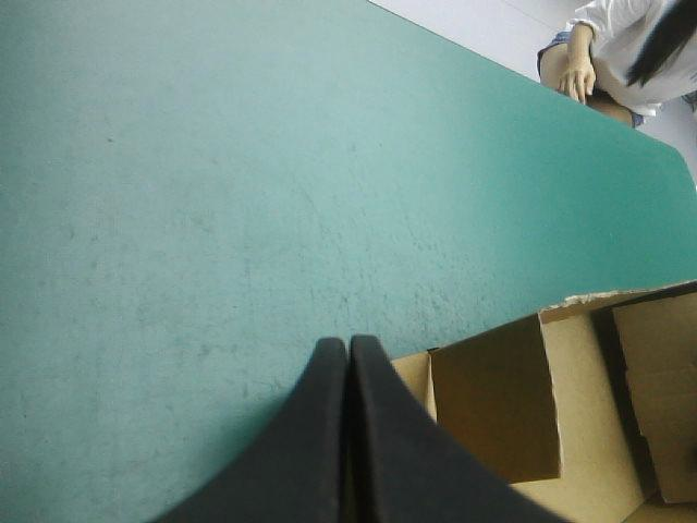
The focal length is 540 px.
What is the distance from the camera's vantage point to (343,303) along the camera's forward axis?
388 mm

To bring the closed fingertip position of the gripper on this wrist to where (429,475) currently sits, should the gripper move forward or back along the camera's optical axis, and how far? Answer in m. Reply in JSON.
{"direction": "back", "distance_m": 0.053}

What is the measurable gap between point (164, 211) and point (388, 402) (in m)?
0.279

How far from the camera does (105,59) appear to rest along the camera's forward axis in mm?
354

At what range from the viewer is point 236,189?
14.70 inches

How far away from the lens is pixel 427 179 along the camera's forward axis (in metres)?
0.499

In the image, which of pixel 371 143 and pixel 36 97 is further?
pixel 371 143

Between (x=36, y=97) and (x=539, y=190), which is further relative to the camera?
(x=539, y=190)

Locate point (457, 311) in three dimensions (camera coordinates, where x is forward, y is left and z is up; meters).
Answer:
(0.453, -0.096, -0.064)

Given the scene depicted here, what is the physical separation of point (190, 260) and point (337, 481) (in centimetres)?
28.1

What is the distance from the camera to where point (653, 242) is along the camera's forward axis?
717 millimetres

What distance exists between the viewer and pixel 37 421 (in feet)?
0.849

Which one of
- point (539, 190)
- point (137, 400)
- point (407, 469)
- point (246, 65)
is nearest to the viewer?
point (407, 469)

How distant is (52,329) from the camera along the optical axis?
0.277m

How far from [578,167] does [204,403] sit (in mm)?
560

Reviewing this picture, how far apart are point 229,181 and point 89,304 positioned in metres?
0.124

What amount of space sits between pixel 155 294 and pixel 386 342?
0.169 m

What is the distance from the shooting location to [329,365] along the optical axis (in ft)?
0.328

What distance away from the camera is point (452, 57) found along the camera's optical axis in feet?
2.012

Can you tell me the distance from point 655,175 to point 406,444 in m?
0.876

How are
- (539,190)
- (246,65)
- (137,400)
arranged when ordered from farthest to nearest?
(539,190) → (246,65) → (137,400)

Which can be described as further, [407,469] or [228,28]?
[228,28]

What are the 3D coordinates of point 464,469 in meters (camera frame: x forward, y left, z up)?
(0.069, -0.015, -0.030)

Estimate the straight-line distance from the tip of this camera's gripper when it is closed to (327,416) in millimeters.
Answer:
37

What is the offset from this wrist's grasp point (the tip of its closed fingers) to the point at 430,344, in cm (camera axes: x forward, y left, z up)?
(30.1, -6.6, -5.5)

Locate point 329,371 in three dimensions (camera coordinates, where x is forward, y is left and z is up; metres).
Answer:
(0.098, 0.003, -0.025)

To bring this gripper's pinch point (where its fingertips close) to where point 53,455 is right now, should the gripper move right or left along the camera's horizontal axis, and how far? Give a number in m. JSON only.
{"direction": "left", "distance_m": 0.138}
